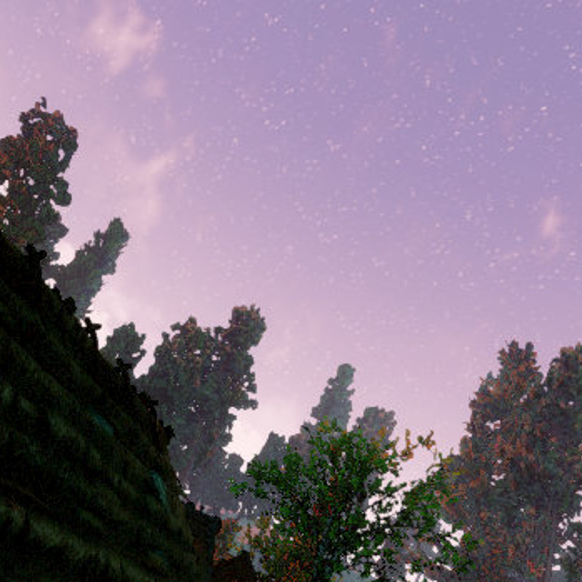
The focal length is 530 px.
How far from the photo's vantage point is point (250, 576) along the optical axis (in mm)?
39834

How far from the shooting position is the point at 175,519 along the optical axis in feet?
37.7

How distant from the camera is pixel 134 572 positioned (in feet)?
24.8

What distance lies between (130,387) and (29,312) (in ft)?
16.8

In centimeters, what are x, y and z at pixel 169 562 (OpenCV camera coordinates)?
(-254, 566, 1015)

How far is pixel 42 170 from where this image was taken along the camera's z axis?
77684 millimetres

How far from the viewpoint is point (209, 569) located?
1127 inches

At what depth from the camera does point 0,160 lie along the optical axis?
2958 inches

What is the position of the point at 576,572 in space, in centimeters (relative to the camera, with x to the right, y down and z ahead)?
(4017, 4031, 7378)

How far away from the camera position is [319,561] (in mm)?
29256

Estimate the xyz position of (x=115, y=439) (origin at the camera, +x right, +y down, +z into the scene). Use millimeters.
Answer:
(-3390, 2888, 9696)

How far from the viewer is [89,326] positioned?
11188 millimetres

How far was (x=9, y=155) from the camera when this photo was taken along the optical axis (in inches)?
3058
